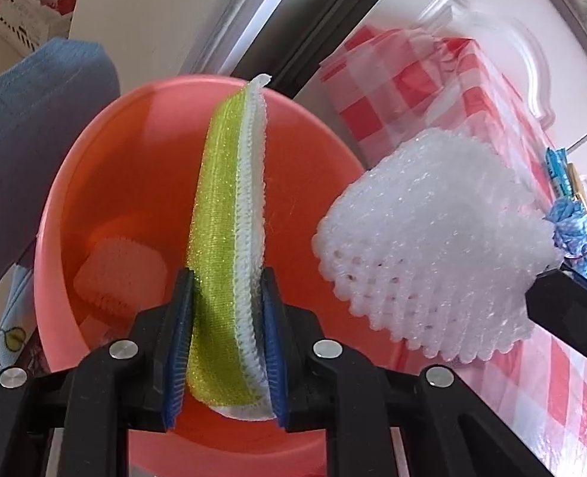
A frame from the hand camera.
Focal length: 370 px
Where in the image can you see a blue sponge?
There isn't a blue sponge in this view.
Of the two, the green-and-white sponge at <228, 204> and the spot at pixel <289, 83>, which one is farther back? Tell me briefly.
The spot at pixel <289, 83> is the more distant one.
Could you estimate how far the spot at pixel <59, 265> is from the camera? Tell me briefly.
About 11cm.
